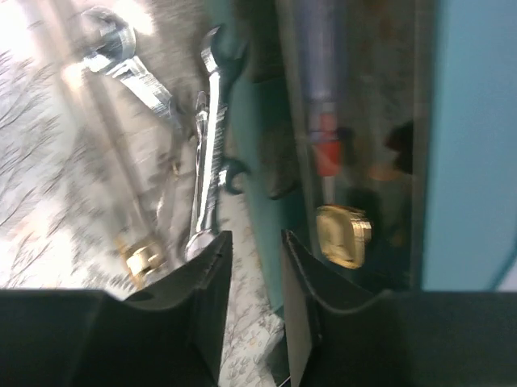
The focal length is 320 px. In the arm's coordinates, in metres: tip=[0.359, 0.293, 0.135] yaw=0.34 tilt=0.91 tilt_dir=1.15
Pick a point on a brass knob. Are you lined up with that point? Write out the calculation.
Brass knob: at (343, 227)
Going straight down, the gripper lands at: (153, 193)
Error right in the image ≈ 0.051 m
Error up in the image ≈ -0.003 m
Image right, in the arm's axes = (cos(yaw), sin(yaw)) = (cos(0.34), sin(0.34)) = (0.943, 0.333)
Image up, in the arm's axes = (-sin(yaw), cos(yaw)) = (-0.333, 0.943)
Move = error right × image right + error up × image up = 0.051 × (0.943, 0.333) + (-0.003) × (-0.333, 0.943) = (0.049, 0.014) m
New position = tip + move = (0.359, 0.293) + (0.049, 0.014) = (0.408, 0.307) m
Length of the move = √(0.049² + 0.014²) = 0.051 m
Lined up (within 0.02 m)? 0.051 ≥ 0.02, so no
